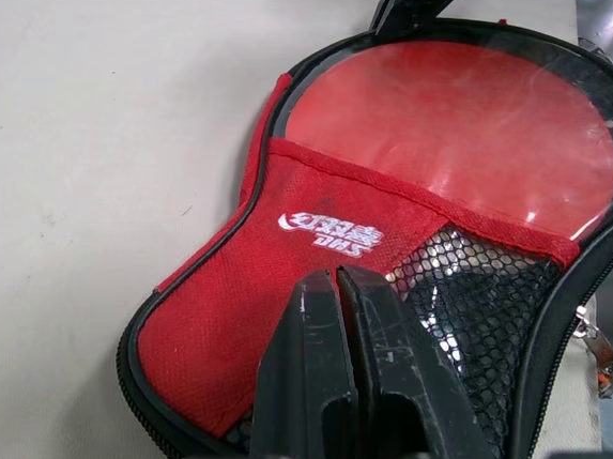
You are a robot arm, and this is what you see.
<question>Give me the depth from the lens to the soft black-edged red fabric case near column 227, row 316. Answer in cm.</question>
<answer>Approx. 12.0 cm</answer>
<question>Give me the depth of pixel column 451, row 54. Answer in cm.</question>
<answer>Approx. 22.0 cm</answer>
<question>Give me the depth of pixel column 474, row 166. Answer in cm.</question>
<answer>Approx. 16.7 cm</answer>
